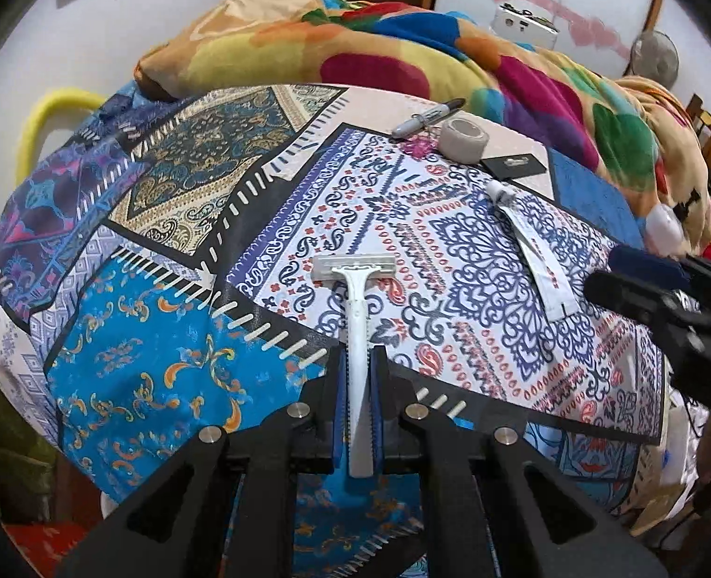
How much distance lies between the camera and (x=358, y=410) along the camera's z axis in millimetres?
109

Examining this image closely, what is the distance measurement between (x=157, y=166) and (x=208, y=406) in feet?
0.698

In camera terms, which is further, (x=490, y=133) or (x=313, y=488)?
(x=490, y=133)

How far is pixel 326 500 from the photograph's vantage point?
100mm

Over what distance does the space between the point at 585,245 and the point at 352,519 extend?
23.9cm

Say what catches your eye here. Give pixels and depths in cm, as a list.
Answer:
- flattened white tube (533, 258): 15.5 cm
- white disposable razor (357, 337): 12.3 cm
- marker (425, 115): 21.0 cm
- patterned bedsheet (140, 379): 11.3 cm

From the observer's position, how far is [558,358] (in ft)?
0.426

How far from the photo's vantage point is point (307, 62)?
270mm

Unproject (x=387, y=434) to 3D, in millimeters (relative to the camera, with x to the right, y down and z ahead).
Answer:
(9, 40, 71)

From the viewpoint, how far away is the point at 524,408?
11.8cm

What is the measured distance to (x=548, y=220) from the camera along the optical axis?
0.178m

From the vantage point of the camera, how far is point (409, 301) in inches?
5.61

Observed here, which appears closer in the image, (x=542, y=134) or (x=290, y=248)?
(x=290, y=248)

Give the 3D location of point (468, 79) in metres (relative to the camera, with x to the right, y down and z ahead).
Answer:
(0.140, -0.260, 0.267)

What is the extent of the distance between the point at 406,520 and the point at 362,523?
0.020 meters

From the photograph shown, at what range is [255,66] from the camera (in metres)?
0.277

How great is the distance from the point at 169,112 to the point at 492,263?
35.7 cm

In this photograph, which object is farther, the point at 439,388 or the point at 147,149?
the point at 147,149
